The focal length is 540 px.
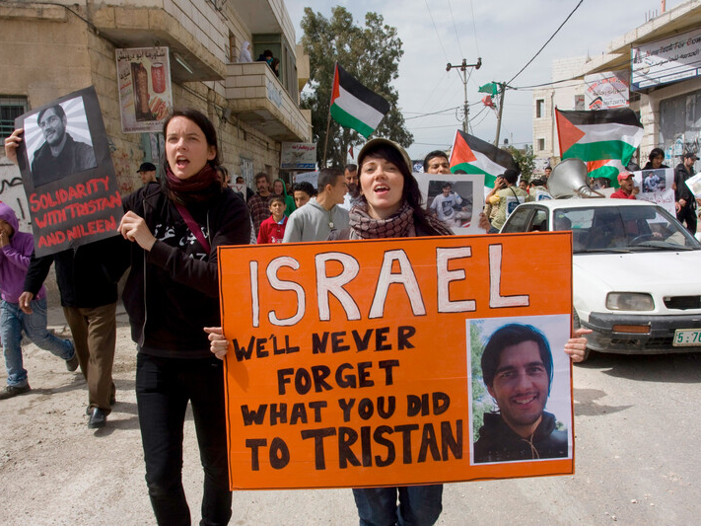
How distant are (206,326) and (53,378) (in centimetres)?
401

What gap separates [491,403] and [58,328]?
6.84m

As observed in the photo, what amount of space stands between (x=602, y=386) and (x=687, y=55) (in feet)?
42.2

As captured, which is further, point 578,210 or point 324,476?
point 578,210

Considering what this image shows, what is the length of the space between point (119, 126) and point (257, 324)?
26.4 ft

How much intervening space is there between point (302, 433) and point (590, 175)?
378 inches

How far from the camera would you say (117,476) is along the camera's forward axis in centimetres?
336

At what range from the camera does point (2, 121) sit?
27.1 ft

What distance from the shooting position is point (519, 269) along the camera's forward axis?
6.80 feet

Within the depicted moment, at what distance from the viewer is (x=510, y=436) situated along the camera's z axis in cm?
205

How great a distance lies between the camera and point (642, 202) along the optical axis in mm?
6043

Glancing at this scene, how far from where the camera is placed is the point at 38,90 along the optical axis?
823 cm

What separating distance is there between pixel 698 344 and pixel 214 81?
1134cm

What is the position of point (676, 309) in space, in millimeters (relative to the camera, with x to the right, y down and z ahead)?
(2831, 402, 4663)

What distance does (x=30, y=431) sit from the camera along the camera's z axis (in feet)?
13.5

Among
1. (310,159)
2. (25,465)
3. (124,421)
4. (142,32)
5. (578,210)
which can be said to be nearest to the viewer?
(25,465)

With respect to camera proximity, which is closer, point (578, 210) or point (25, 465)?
point (25, 465)

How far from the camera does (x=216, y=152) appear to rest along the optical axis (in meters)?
2.36

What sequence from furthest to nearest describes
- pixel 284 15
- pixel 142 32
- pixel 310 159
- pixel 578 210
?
pixel 310 159 > pixel 284 15 > pixel 142 32 > pixel 578 210

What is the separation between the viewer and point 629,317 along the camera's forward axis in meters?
4.65

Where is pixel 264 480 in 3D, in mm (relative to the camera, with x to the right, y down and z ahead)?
(-323, 818, 2052)

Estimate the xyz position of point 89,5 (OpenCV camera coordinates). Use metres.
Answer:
(-3.93, -3.87, 8.23)

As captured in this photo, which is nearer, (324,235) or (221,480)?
(221,480)
